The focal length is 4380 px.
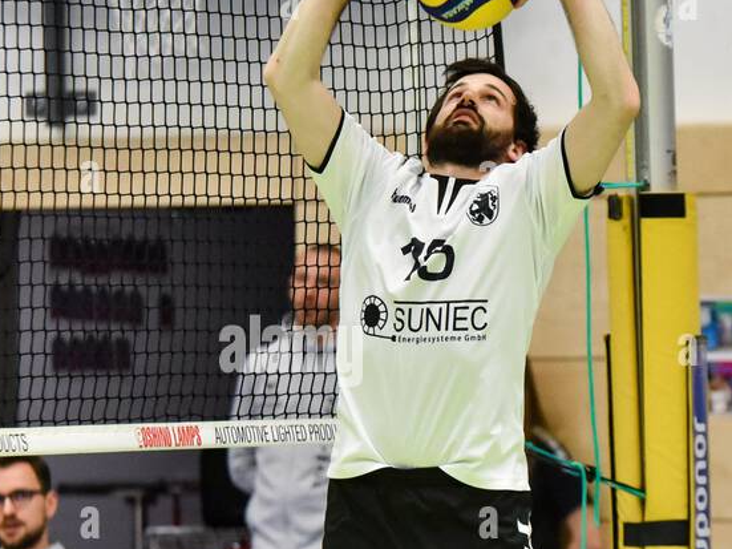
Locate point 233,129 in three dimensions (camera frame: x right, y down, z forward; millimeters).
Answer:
(-509, -554, 16785)

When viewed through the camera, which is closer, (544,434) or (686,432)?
(686,432)

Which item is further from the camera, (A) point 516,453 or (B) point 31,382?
(B) point 31,382

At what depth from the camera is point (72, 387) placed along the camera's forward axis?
20.0 m

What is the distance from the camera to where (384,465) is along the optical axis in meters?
10.4

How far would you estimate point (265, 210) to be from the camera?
787 inches

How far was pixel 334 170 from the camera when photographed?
10.8 meters

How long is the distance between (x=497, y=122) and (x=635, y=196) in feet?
2.41

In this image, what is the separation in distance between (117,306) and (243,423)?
8.45 metres

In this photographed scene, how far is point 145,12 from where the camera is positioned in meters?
17.5

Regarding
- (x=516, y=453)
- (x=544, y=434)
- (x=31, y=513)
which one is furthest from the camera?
(x=544, y=434)

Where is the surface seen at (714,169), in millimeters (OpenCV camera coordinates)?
(1449, -436, 18285)

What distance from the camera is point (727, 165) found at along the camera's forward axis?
18271 millimetres

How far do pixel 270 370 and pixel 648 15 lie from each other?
11.3ft

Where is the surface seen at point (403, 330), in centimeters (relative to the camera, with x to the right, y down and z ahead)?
(9, 13, 1044)

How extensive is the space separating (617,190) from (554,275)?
6762 mm

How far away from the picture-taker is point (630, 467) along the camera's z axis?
11.5m

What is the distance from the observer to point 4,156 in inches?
747

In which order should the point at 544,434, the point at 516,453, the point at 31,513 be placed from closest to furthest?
the point at 516,453 → the point at 31,513 → the point at 544,434

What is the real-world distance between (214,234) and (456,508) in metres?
10.4

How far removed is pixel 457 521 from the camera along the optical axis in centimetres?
1027

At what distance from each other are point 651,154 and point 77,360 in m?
8.81

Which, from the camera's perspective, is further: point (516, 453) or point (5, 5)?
point (5, 5)
